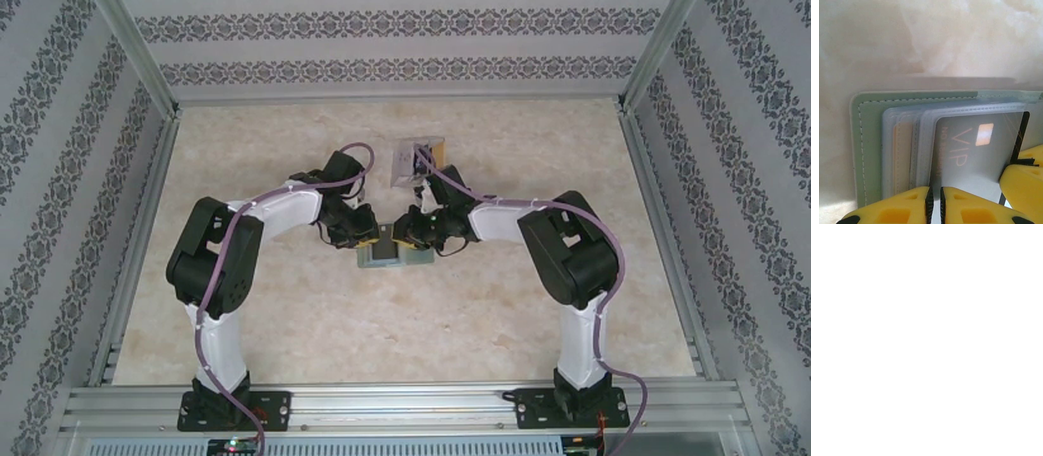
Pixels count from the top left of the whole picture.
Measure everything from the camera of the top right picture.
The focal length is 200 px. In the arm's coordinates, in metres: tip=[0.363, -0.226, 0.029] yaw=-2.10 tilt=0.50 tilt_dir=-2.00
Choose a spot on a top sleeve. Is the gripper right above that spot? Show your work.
Top sleeve: at (925, 152)
Spot straight below the gripper: (932, 191)
Gap right in the image ≈ -0.003 m
Gap up in the image ≈ 0.023 m
Image right, in the arm's axes = (cos(yaw), sin(yaw)) = (cos(-2.10), sin(-2.10)) = (-0.505, -0.863)
Image up, in the arm's axes = (-sin(yaw), cos(yaw)) = (0.863, -0.505)
Move = gap right × image right + gap up × image up = -0.003 × (-0.505, -0.863) + 0.023 × (0.863, -0.505) = (0.021, -0.009) m
Goal = tip + move = (0.363, -0.226) + (0.021, -0.009) = (0.384, -0.235) m
Distance to move = √(0.021² + (-0.009)²) = 0.023 m
Lined up (within 0.02 m)? 0.023 ≥ 0.02, so no
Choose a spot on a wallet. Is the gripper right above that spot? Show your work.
Wallet: at (869, 146)
Spot straight below the gripper: (932, 191)
Gap right in the image ≈ -0.025 m
Gap up in the image ≈ 0.027 m
Image right, in the arm's axes = (cos(yaw), sin(yaw)) = (cos(-2.10), sin(-2.10)) = (-0.505, -0.863)
Image up, in the arm's axes = (-sin(yaw), cos(yaw)) = (0.863, -0.505)
Move = gap right × image right + gap up × image up = -0.025 × (-0.505, -0.863) + 0.027 × (0.863, -0.505) = (0.036, 0.008) m
Goal = tip + move = (0.363, -0.226) + (0.036, 0.008) = (0.399, -0.218) m
Distance to move = √(0.036² + 0.008²) = 0.037 m
Lined up (within 0.02 m)? 0.037 ≥ 0.02, so no
